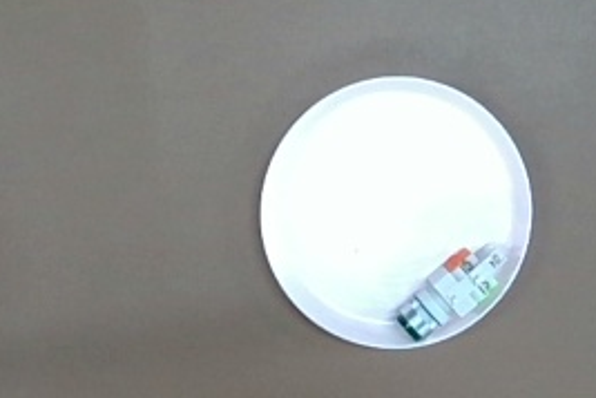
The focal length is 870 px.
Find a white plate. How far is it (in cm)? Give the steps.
Position in the image: (398, 173)
Edge pixels: (262, 213), (530, 213)
Size in pixels = 530 - 262 = 268 px
Real size ≈ 18.4 cm
Depth = focal length * real size / size in pixels = 870 * 18.4 / 268 = 59.7 cm
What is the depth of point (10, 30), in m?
0.592
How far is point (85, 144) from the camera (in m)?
0.603
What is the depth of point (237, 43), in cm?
59.0
